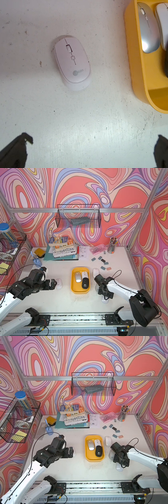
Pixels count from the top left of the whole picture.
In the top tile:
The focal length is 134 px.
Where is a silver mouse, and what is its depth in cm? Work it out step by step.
Pixel: (148, 29)
Edges: (146, 5), (152, 52)
Size in the image = sqrt((152 - 146)^2 + (52 - 5)^2) = 47 px
Physical size: about 10.1 cm
Distance from the camera = focal length * physical size / size in the image = 134 * 10.1 / 47 = 28.8 cm
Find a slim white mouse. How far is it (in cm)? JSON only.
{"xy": [167, 23], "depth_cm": 30.6}
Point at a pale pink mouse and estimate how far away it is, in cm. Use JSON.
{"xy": [72, 63], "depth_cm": 24.7}
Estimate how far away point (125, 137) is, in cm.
28.9
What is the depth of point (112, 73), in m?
0.29
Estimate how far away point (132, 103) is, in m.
0.30
